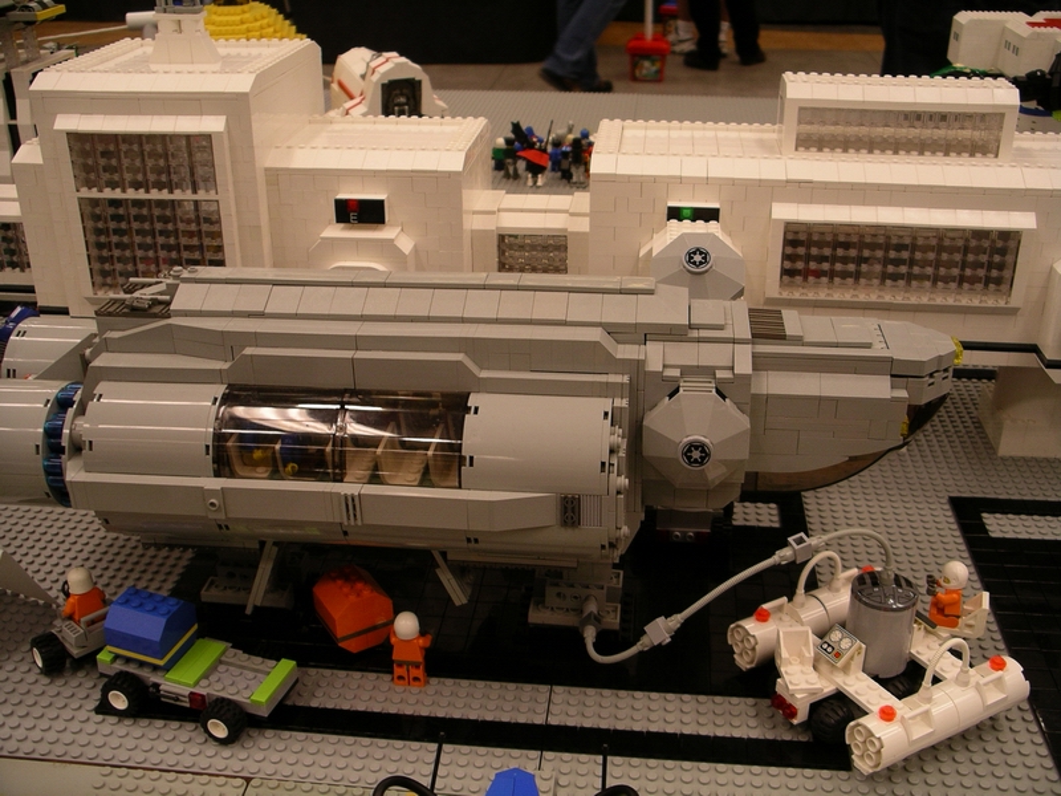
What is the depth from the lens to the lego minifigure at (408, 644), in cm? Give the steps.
Opposite edges: (412, 612), (405, 686)
Real size parallel to the image plane ≈ 3.7 cm
Size in the image = √((412 - 405)² + (686 - 612)²) = 74 px
Focal length ≈ 1130 px
Distance from the camera = focal length × real size / size in the image = 1130 × 3.7 / 74 = 56.5 cm
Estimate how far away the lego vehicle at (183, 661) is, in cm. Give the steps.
Opposite edges: (104, 625), (298, 678)
Real size parallel to the image plane ≈ 9.8 cm
Size in the image = √((298 - 104)² + (678 - 625)²) = 201 px
Distance from the camera = focal length × real size / size in the image = 1130 × 9.8 / 201 = 55.1 cm
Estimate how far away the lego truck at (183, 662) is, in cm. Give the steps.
Opposite edges: (103, 625), (297, 678)
Real size parallel to the image plane ≈ 9.8 cm
Size in the image = √((297 - 103)² + (678 - 625)²) = 201 px
Distance from the camera = focal length × real size / size in the image = 1130 × 9.8 / 201 = 55.1 cm
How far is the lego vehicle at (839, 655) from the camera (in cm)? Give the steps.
Opposite edges: (808, 560), (1015, 705)
Real size parallel to the image plane ≈ 12.6 cm
Size in the image = √((1015 - 808)² + (705 - 560)²) = 253 px
Distance from the camera = focal length × real size / size in the image = 1130 × 12.6 / 253 = 56.3 cm
